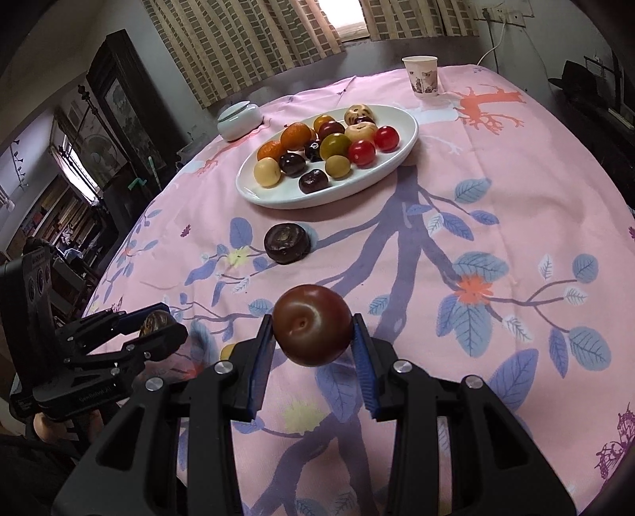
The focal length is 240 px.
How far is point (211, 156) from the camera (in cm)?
60.8
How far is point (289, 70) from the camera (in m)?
0.994
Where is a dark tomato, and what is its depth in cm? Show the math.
Pixel: (312, 324)
Edges: (310, 284), (314, 367)
Size in the image = √((314 − 310)² + (367 − 284)²) = 83 px
Actual size ≈ 3.9 cm
Distance from the camera = focal length × actual size ÷ size in the image = 240 × 3.9 ÷ 83 = 11.3 cm
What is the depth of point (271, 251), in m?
0.220
